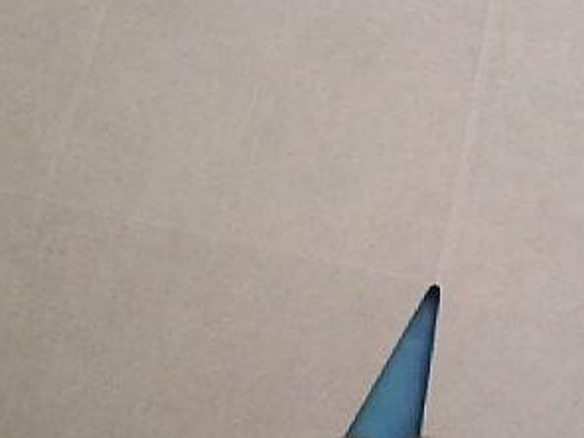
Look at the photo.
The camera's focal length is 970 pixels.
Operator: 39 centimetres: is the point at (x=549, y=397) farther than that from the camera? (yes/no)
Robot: No.
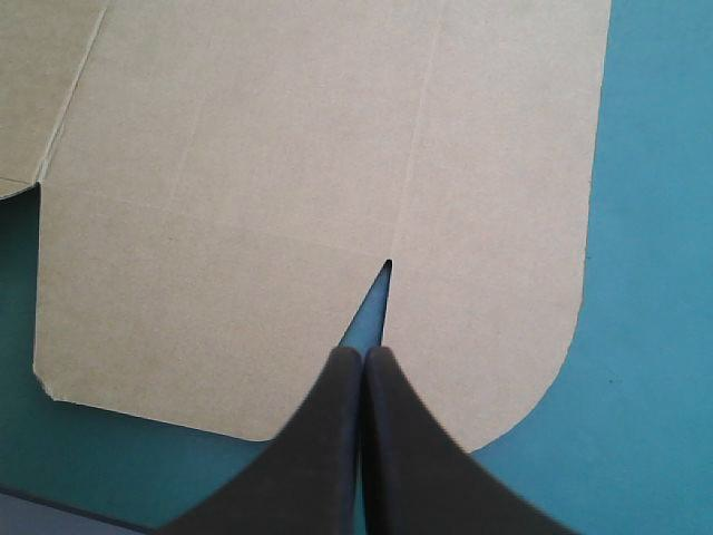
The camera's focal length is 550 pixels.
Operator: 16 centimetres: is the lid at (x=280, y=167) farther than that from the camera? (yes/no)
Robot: Yes.
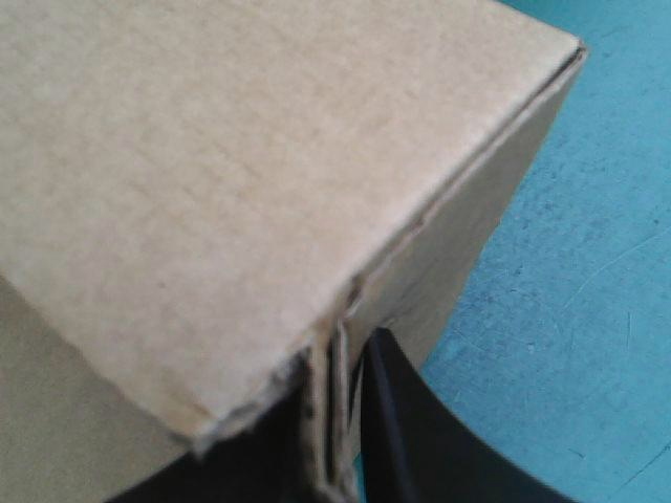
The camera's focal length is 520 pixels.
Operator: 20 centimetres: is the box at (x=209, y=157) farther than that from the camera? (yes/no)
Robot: No.
